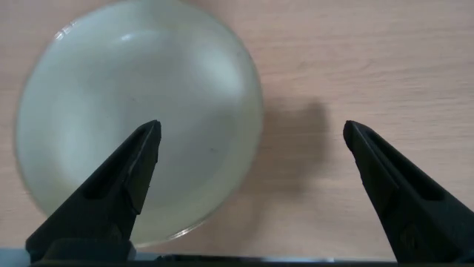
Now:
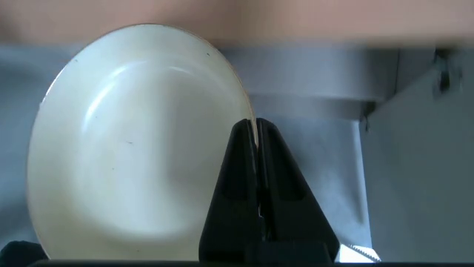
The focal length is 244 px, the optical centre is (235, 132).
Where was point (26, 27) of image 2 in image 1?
out of view
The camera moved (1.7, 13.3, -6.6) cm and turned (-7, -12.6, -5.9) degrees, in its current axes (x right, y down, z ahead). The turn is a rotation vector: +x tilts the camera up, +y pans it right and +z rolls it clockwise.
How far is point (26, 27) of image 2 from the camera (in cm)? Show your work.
Match in image 1: out of view, so can't triangulate
Depth ≈ 32.8 cm
